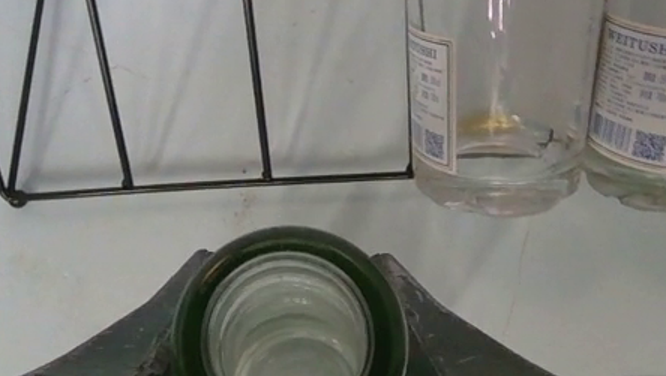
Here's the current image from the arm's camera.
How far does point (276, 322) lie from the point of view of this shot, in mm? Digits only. 113
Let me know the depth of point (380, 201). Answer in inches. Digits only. 15.5
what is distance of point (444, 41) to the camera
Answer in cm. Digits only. 29.3
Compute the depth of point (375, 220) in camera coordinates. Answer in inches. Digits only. 15.3
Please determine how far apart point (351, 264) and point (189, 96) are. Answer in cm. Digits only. 33.7
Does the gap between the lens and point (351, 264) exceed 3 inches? Yes
